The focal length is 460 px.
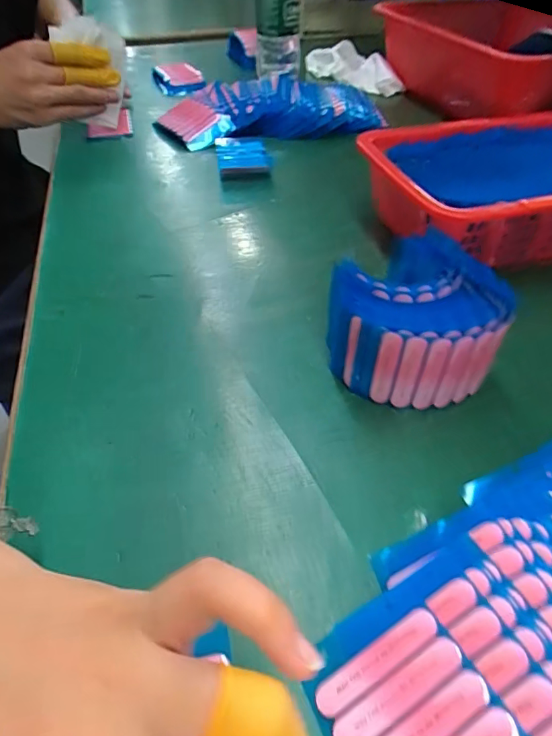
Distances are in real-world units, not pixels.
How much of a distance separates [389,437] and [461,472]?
0.039 metres

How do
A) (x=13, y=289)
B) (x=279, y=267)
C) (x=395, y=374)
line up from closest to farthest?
(x=395, y=374), (x=279, y=267), (x=13, y=289)

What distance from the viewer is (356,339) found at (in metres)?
0.245

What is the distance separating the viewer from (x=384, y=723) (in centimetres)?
15.3

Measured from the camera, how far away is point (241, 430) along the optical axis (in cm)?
25.1

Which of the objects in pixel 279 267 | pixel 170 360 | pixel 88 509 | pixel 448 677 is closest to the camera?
pixel 448 677

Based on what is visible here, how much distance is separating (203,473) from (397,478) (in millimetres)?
98

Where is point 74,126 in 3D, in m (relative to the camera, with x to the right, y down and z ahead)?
(-0.240, -0.287, 0.546)

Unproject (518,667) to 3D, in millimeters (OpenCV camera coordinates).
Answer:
(80, 99, 151)

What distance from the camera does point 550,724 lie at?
0.462 ft

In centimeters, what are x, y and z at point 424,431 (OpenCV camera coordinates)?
(8.1, 3.5, 25.2)

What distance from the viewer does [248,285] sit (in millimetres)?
344

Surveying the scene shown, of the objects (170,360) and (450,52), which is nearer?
(170,360)

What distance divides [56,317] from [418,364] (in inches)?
9.59

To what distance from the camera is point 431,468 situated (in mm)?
237

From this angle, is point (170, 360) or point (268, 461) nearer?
point (268, 461)

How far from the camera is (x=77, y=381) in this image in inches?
11.17

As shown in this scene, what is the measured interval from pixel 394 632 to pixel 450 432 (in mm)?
114

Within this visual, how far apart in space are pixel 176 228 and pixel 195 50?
749 millimetres

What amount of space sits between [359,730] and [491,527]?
0.287 feet

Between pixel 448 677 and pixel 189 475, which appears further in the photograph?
pixel 189 475

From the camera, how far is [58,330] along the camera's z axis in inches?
12.38

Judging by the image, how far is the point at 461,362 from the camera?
0.770 ft
